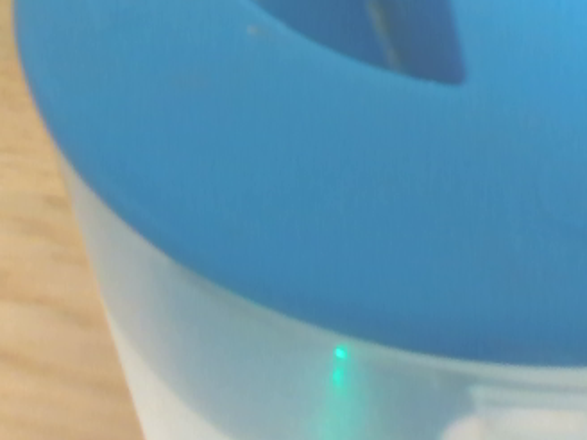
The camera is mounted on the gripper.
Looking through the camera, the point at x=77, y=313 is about 14.6 inches away.
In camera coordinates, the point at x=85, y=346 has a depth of 14.5 inches.
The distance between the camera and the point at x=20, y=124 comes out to 15.3 inches.
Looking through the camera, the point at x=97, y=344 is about 14.5 inches away.
